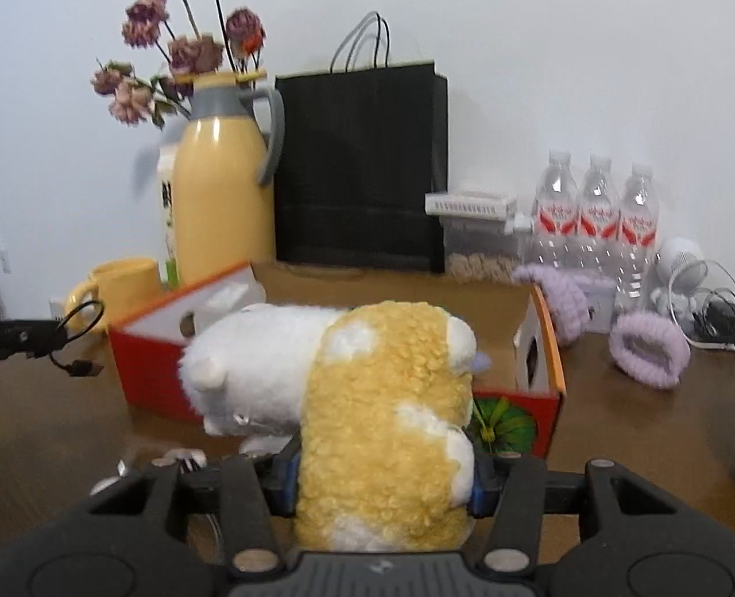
Q: distance between pixel [510, 444] and pixel [406, 209]?
1) 843 mm
2) 183 mm
3) 393 mm
3) 393 mm
What depth would a depth sensor at the camera report for pixel [510, 444]?
1) 103 mm
2) 222 mm
3) 48 mm
4) 478 mm
2) 222 mm
Estimate the distance that separates pixel [379, 153] and pixel [461, 113].
1) 163 mm
2) 342 mm
1) 163 mm
Along the viewing direction, how far away is pixel [378, 499]?
1) 191 mm
2) 90 mm
2) 90 mm
Give the depth of pixel [379, 153] relative to the camera.
1) 1077 mm
2) 556 mm
2) 556 mm
what is distance of pixel [679, 258] to the camera
1) 313 mm
2) 131 mm
3) 203 mm
4) 482 mm
4) 482 mm
Depth to pixel [461, 113], please.
1) 605 mm
2) 898 mm
1) 605 mm
Need depth of pixel [406, 209] from the camera.
1) 558 mm
2) 999 mm
1) 558 mm
